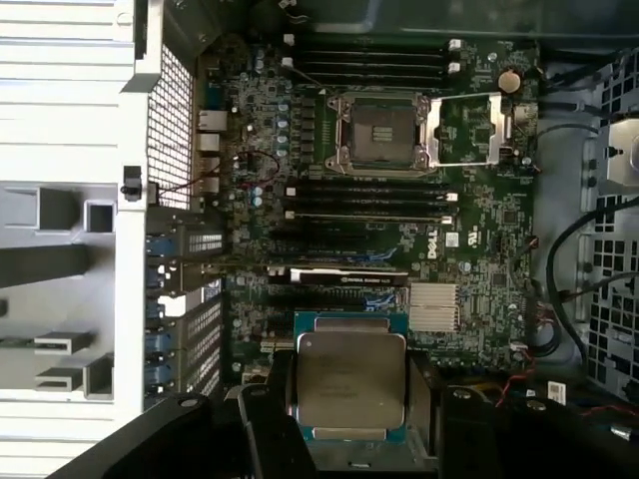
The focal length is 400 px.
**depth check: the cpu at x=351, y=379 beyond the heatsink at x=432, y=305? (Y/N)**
N.

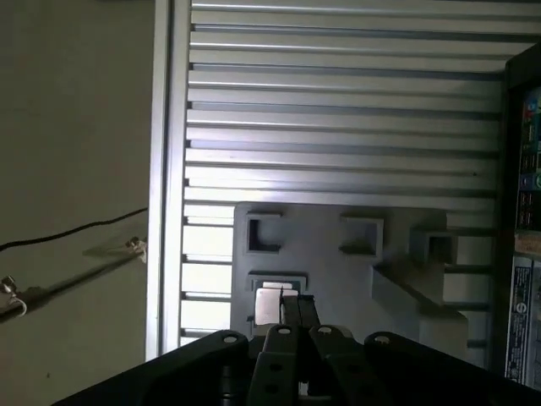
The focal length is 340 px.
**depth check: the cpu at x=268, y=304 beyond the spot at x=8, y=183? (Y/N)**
N.

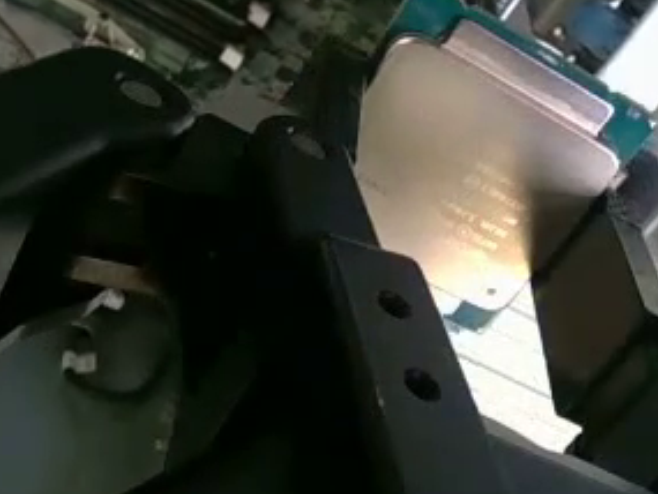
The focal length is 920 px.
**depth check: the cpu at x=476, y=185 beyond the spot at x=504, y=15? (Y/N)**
N.

